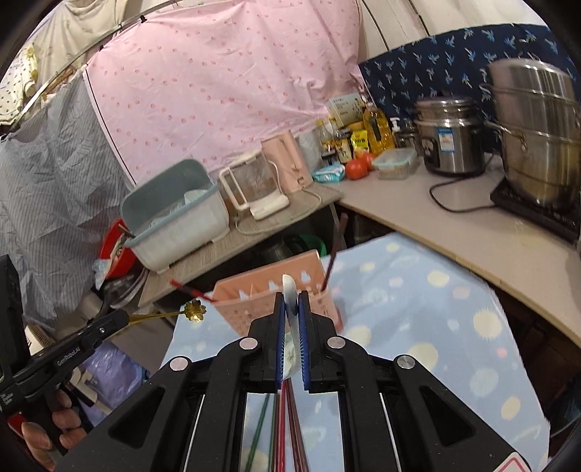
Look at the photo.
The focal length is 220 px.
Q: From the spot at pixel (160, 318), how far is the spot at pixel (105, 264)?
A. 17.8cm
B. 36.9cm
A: B
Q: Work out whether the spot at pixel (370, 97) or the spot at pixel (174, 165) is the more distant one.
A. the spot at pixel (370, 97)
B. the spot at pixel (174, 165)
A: A
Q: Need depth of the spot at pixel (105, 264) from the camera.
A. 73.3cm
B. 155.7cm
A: A
